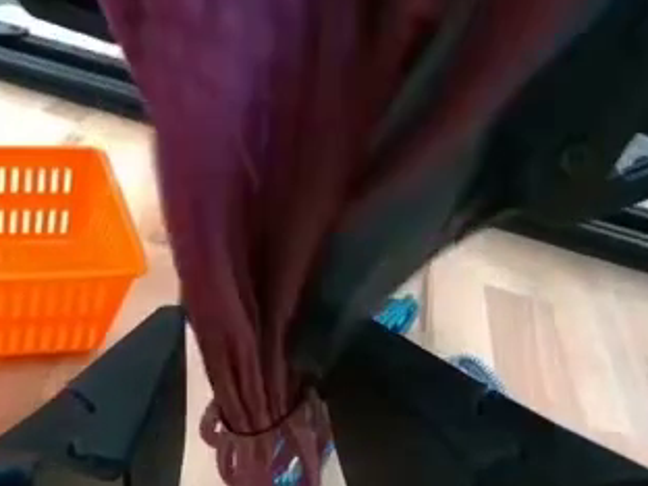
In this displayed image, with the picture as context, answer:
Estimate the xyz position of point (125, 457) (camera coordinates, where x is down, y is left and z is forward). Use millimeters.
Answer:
(20, 18, 60)

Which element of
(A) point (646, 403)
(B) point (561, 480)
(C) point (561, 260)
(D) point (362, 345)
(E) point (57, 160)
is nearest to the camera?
(B) point (561, 480)

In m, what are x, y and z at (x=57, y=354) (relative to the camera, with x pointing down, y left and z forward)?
(0.054, 0.128, 0.308)

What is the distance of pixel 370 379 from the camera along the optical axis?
0.086 meters

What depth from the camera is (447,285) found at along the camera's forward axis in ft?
1.497

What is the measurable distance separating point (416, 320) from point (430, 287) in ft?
0.132

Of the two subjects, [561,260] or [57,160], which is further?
[561,260]

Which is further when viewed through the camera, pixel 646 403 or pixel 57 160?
pixel 646 403

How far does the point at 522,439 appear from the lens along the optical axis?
6.8 centimetres

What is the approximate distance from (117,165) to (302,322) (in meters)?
0.402

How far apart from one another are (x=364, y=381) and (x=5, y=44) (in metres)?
0.580

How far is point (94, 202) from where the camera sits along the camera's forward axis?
0.355 metres

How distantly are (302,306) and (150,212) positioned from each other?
1.164 feet

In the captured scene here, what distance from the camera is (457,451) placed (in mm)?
66

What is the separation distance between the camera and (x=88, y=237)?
35.8cm

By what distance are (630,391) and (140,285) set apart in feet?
0.921

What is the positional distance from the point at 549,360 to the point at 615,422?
1.81 inches

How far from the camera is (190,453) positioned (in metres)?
0.288

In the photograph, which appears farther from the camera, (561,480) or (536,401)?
(536,401)

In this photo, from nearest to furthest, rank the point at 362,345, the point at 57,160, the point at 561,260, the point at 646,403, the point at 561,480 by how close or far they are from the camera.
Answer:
the point at 561,480
the point at 362,345
the point at 57,160
the point at 646,403
the point at 561,260

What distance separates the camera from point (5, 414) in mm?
273

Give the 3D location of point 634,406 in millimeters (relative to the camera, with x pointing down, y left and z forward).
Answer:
(88, -165, 407)

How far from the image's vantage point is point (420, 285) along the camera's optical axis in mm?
447
